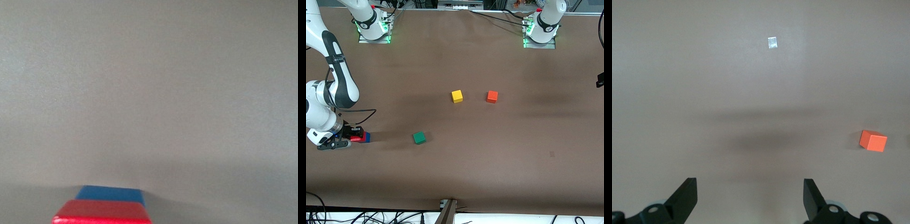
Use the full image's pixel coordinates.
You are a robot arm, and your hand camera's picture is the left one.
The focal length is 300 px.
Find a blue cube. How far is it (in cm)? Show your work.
Position in the image: (112, 194)
Endpoints: (79, 190), (142, 198)
Size in the image = √((142 − 79)² + (198 − 190)²) = 64 px
Actual size ≈ 4.8 cm
Depth = focal length × actual size ÷ size in the image = 300 × 4.8 ÷ 64 = 22.5 cm
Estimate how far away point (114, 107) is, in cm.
23.8
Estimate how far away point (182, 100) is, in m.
0.236
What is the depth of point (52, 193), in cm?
24.3
